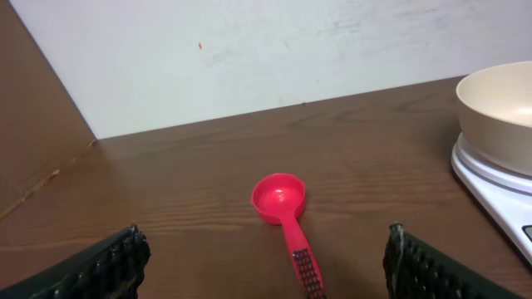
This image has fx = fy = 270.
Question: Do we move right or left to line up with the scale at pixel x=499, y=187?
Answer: Right

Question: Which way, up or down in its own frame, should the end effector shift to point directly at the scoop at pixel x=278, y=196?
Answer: Down

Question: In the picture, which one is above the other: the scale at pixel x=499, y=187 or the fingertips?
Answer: The scale at pixel x=499, y=187

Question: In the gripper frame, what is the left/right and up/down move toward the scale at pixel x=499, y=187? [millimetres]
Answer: Right: 233 mm, then down: 79 mm

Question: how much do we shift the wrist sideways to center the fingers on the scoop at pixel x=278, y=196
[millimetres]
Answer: Right: 14 mm

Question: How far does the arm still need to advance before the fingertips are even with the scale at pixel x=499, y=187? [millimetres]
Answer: 154 mm

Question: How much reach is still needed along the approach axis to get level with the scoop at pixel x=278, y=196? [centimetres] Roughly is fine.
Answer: 22 cm

